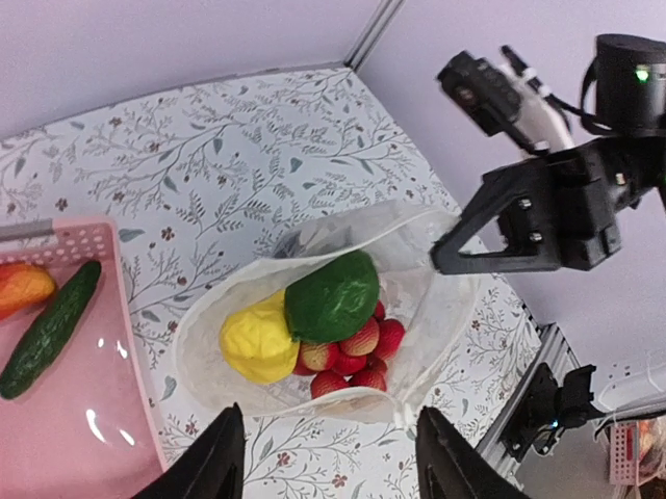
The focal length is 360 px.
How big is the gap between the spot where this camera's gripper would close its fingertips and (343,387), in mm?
198

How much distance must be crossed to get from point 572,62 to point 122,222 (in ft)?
2.263

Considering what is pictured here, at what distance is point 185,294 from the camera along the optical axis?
368 mm

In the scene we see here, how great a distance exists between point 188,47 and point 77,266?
1.156 ft

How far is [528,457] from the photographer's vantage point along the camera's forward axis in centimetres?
46.4

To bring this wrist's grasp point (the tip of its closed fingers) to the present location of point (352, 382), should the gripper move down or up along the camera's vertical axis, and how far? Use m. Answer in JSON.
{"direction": "down", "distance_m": 0.067}

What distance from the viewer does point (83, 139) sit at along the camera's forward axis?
15.02 inches

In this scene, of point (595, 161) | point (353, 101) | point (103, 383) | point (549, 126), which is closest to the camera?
point (595, 161)

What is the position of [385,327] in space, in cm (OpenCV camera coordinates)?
(5.0, 7.5, 31.1)

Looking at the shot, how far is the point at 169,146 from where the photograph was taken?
0.436 meters

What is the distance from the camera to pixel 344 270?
0.798ft

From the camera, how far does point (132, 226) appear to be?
1.218 ft

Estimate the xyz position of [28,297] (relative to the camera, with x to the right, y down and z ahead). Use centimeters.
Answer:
(-29.4, 5.2, 25.7)

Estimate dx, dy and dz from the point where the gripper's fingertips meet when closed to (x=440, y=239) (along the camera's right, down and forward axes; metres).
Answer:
(0.063, -0.055, 0.104)

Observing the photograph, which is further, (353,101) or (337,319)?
(353,101)

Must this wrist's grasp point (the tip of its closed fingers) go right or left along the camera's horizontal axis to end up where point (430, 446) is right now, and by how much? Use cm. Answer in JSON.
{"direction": "right", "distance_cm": 2.5}

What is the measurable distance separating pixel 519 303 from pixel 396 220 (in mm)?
542

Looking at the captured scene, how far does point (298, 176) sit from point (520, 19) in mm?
466

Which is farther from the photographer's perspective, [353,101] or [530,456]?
[353,101]

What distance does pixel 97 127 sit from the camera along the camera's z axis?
1.305 ft

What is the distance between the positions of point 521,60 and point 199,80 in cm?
50.9

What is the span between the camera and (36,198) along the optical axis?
0.325m

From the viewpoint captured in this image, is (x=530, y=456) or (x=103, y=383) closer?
(x=103, y=383)

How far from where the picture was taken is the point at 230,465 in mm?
79

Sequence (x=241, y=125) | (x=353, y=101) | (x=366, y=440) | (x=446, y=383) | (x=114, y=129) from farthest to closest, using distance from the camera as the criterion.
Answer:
(x=353, y=101), (x=241, y=125), (x=446, y=383), (x=114, y=129), (x=366, y=440)

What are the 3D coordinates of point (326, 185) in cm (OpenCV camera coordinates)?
(-0.5, -8.8, 52.3)

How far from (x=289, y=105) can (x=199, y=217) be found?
272 millimetres
